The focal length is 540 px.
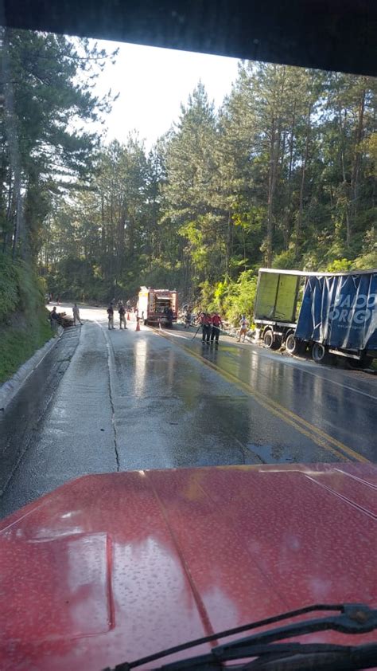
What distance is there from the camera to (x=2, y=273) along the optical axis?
20188mm

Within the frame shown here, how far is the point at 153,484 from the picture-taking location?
2.98 m

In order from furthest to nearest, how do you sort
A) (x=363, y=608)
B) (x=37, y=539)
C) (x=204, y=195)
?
(x=204, y=195) → (x=37, y=539) → (x=363, y=608)

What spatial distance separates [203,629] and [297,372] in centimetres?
1577

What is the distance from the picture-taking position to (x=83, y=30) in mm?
7359

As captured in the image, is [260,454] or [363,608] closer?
[363,608]

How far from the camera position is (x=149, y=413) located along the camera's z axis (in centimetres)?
1004

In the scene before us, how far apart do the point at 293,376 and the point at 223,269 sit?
4081cm

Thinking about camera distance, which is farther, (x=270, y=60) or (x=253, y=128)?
(x=253, y=128)

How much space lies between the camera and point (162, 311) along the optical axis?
4272 centimetres

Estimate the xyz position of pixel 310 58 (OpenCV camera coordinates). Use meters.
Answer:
(1.81, -4.10, 7.95)

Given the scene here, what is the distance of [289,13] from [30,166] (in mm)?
19468

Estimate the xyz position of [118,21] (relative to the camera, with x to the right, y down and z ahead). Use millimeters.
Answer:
(-922, -4099, 7016)

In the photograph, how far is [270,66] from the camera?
122ft

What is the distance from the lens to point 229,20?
269 inches

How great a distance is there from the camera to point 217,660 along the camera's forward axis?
1.34 metres

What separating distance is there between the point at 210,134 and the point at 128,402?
4648 centimetres

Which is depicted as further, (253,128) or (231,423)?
(253,128)

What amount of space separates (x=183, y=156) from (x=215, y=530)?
6052cm

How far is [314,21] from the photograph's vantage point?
22.4 ft

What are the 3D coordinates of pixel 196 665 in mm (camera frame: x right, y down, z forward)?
(21, 818, 1333)

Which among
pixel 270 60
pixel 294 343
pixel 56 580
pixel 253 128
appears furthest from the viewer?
pixel 253 128

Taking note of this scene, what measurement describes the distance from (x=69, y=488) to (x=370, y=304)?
16766mm
